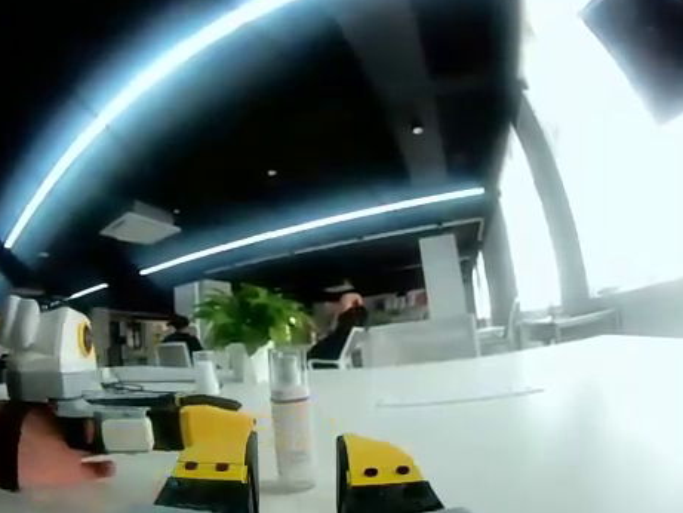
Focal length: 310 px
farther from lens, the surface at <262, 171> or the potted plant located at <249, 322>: the surface at <262, 171>
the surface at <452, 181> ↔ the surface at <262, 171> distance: 225 centimetres
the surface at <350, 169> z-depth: 331 centimetres
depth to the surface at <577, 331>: 127 centimetres
